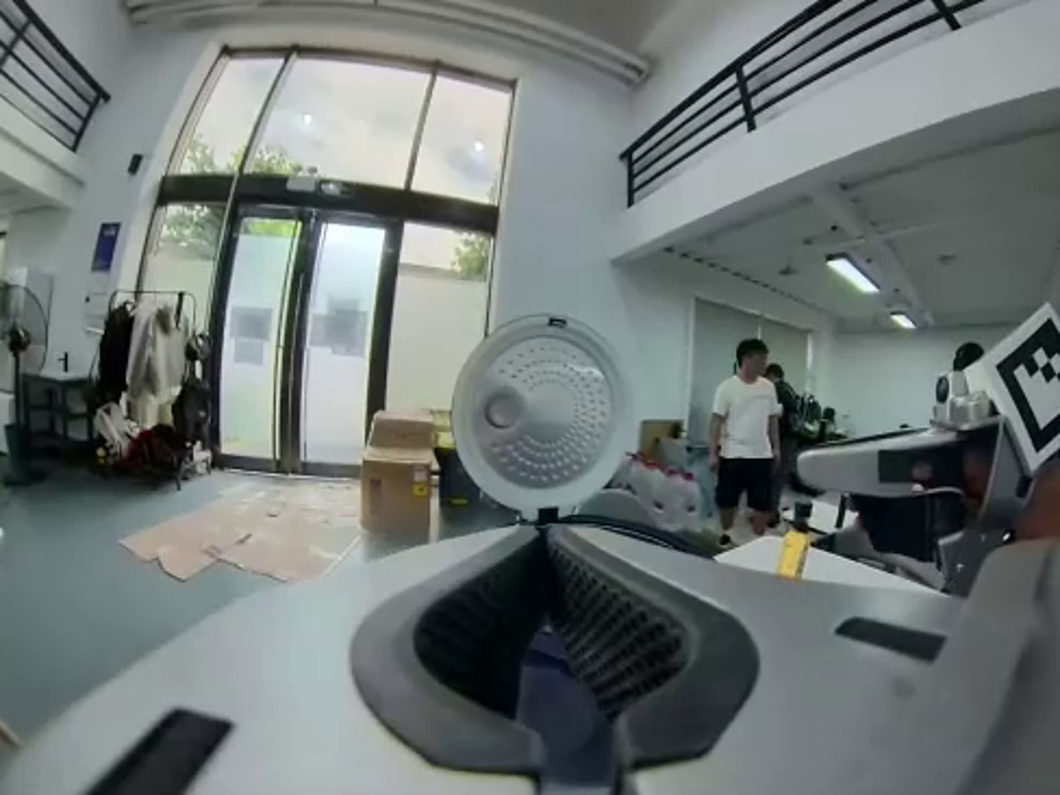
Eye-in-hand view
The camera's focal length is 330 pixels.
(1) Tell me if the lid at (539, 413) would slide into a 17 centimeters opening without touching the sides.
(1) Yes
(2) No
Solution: 2
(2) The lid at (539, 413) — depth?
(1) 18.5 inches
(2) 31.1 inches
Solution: 1
